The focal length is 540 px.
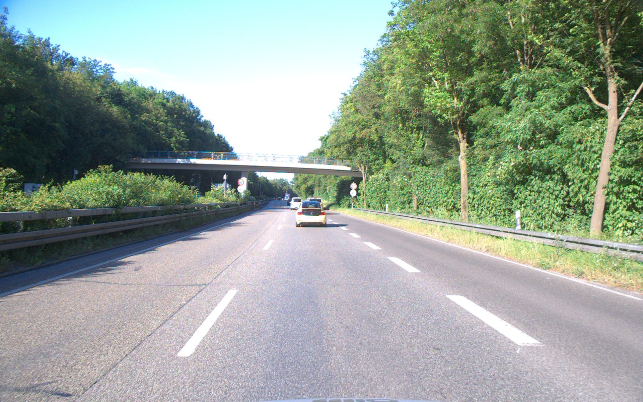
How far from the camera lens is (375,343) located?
6.03 m

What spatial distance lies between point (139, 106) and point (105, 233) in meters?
60.2

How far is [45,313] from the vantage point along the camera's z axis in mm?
7311

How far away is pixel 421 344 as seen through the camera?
5.95m

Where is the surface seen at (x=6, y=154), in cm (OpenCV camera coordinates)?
(-2568, -328, 4343)

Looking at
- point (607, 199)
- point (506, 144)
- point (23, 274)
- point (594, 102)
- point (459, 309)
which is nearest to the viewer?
point (459, 309)

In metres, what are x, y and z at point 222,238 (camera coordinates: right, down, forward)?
(-4.26, 1.58, 22.22)

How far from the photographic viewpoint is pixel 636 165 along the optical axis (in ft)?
51.7

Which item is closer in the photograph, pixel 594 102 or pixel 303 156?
pixel 594 102

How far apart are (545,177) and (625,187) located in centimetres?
348

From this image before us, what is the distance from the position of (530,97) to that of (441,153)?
14691 millimetres

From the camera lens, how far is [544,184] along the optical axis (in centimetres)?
2021

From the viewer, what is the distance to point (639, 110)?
57.1ft

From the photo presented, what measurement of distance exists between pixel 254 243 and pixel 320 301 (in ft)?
37.9

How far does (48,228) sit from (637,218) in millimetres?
14990

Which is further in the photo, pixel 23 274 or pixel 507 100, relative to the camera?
pixel 507 100

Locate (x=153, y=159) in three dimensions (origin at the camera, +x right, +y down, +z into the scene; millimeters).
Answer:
(-25385, -5369, 79393)

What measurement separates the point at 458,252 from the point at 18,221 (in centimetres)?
1234

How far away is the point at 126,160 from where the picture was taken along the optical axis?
2863 inches

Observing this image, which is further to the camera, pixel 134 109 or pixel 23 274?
pixel 134 109

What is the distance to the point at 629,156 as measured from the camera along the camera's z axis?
15144 mm

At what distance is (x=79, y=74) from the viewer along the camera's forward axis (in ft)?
206

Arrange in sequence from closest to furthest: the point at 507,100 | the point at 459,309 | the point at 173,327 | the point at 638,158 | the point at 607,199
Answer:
the point at 173,327 → the point at 459,309 → the point at 638,158 → the point at 607,199 → the point at 507,100
